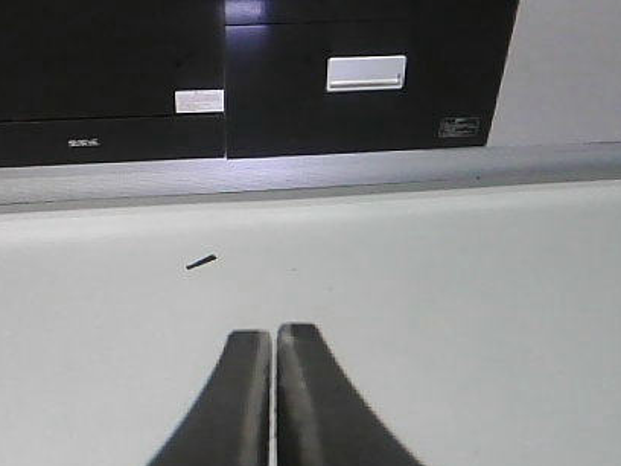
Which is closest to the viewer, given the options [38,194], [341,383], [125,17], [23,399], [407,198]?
[341,383]

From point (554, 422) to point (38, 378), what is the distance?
84.1 cm

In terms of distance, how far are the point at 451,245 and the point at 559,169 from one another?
1.335 feet

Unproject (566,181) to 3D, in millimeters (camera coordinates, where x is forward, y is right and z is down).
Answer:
(1811, 602, -122)

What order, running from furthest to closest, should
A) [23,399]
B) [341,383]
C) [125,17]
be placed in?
[125,17] → [23,399] → [341,383]

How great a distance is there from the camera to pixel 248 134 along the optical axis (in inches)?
63.03

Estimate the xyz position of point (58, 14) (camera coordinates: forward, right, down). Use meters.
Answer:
(1.351, -0.466, -0.404)

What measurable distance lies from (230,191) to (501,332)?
659 millimetres

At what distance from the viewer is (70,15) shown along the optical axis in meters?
1.357

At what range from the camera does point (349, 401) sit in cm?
9.2

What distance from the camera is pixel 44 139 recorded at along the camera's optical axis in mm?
1515

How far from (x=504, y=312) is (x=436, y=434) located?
1.072 feet

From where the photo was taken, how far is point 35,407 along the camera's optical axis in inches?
47.39

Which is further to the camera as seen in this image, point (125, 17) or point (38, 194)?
point (38, 194)

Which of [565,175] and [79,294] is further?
[565,175]

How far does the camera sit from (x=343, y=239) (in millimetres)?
1598

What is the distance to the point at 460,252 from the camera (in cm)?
158.3

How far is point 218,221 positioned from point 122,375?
1.500ft

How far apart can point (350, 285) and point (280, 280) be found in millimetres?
137

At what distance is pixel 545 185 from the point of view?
179.8 centimetres

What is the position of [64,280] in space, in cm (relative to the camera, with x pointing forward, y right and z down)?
(143.9, -47.5, 9.3)

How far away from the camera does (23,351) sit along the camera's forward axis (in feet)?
4.244

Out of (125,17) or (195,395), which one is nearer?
(195,395)
